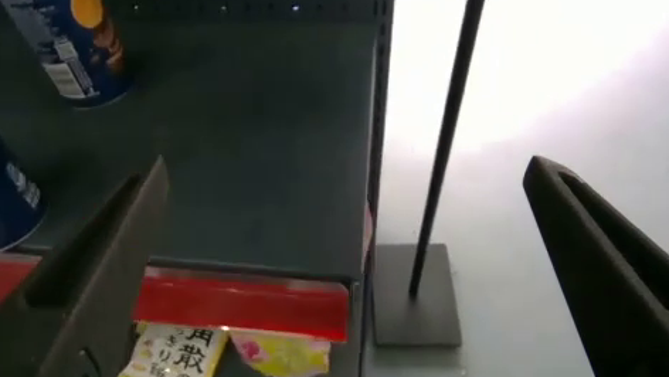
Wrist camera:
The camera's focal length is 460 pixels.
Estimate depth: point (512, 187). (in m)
1.345

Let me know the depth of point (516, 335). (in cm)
112.2

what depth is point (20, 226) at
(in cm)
29.8

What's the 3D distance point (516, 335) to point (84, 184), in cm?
105.9

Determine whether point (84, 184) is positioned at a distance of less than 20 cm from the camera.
No.

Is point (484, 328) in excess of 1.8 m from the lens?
No.

